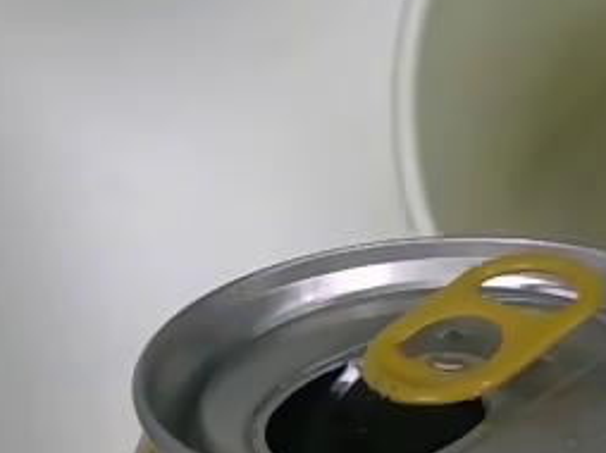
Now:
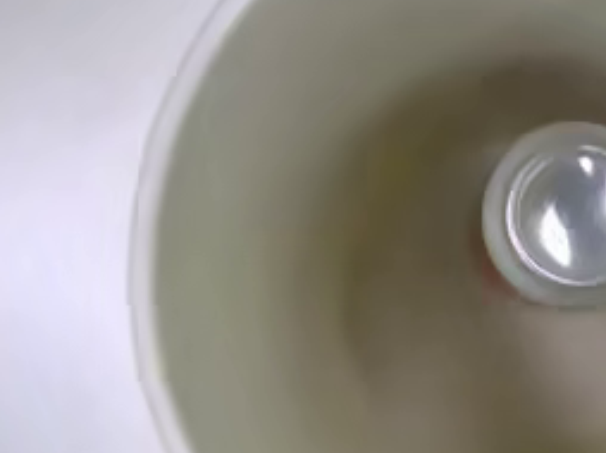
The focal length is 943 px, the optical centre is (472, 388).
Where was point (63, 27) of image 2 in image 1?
out of view
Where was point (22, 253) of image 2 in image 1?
[227, 162]
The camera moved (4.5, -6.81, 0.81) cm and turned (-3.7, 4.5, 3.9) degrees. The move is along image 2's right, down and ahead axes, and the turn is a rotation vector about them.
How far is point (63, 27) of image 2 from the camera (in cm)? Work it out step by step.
In image 1: out of view, so can't triangulate
Depth by eye ≈ 43.7 cm
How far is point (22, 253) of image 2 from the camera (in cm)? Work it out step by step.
In image 1: (227, 162)
Lens distortion: small
Corrected for the turn = (227, 162) rotated by (3.7, -4.5, -3.9) degrees = (123, 111)
Shift in y = 111 - 253 = -142 px
Pixels from centre = 111 - 388 = -277 px
Depth = (focal length × move down - pixels from centre × move ahead) / shift = (943 × (-6.81) - (-277) × 0.81) / (-142) = (-6421.83 - (-224.37)) / (-142) = -6197.46 / (-142) = 43.6 cm
